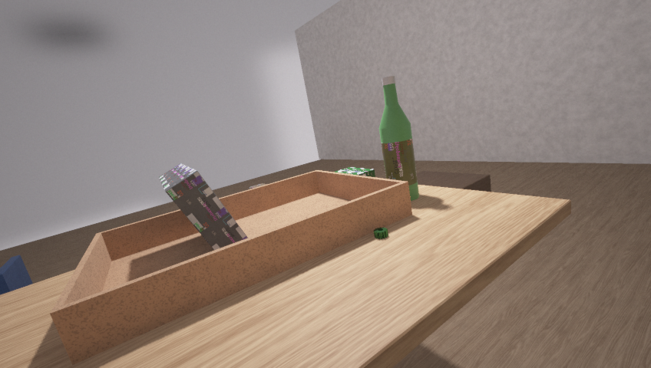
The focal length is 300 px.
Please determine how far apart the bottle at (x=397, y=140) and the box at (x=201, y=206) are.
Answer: 45.2 cm.
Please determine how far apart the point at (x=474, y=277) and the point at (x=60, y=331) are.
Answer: 52.6 cm.
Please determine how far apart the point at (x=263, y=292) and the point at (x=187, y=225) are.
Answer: 42.9 cm.
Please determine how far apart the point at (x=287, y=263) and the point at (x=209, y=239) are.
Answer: 14.0 cm.
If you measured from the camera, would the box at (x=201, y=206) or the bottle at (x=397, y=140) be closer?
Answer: The box.
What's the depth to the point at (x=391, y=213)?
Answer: 63.0 cm.
